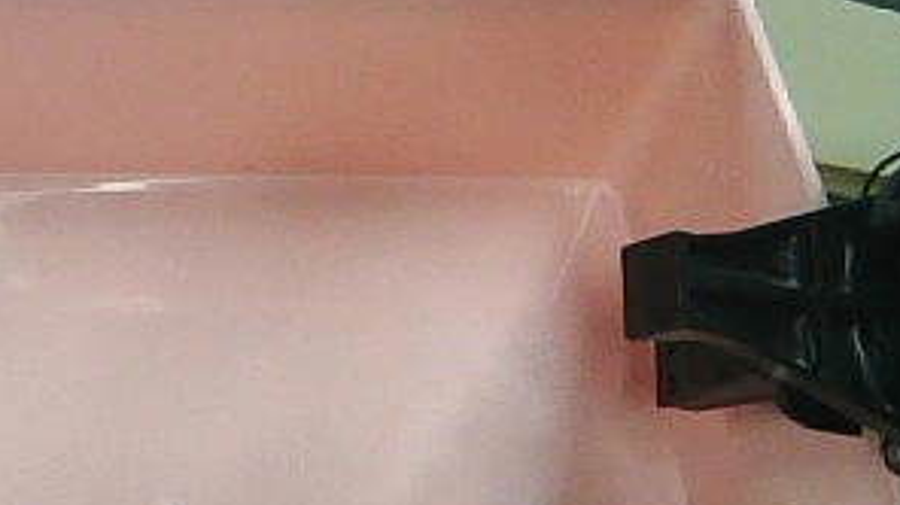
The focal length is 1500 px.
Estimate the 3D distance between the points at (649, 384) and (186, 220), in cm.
15.0
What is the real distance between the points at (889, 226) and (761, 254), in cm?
3.0
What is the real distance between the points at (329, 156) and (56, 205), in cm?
8.8
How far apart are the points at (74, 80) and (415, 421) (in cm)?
14.0
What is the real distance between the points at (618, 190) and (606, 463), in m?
0.092
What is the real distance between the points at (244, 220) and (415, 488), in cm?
10.1
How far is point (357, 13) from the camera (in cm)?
41.9
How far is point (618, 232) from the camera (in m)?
0.477
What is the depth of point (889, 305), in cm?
31.8
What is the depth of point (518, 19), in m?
0.423
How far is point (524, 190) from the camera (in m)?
0.483
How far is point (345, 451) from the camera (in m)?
0.428
